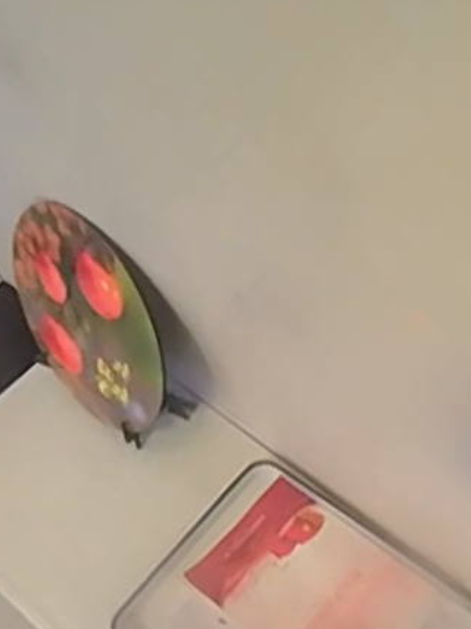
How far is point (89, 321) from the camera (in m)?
1.01
